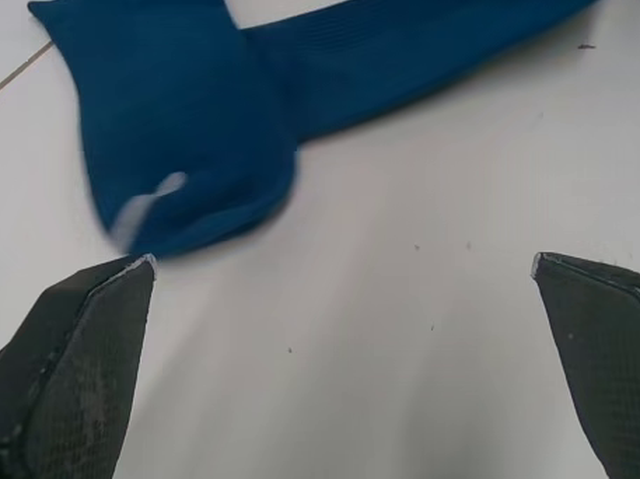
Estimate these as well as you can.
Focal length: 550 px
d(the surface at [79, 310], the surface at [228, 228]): 11.1 centimeters
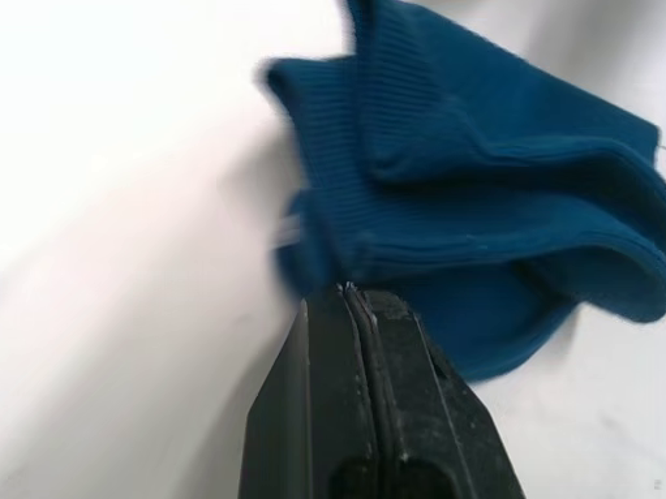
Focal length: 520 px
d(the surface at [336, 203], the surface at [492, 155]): 3.0 centimeters
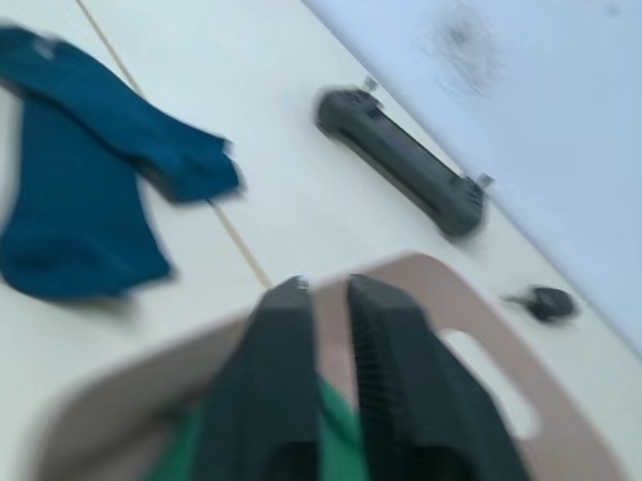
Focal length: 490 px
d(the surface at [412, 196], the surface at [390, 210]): 4.6 centimeters
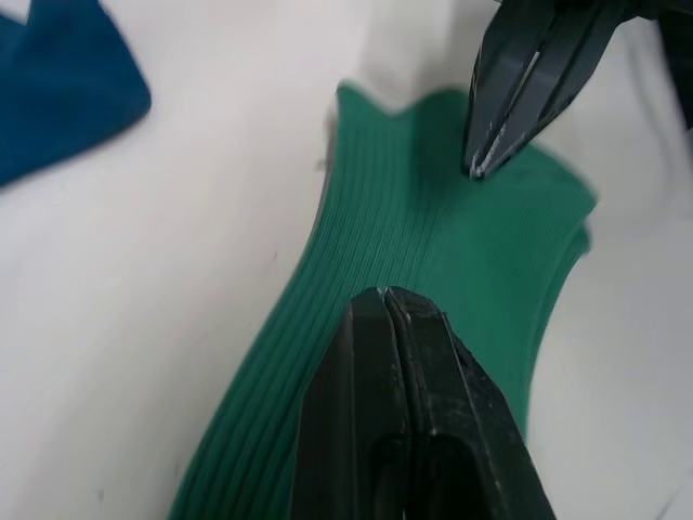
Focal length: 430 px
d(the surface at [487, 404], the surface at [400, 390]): 1.3 centimeters
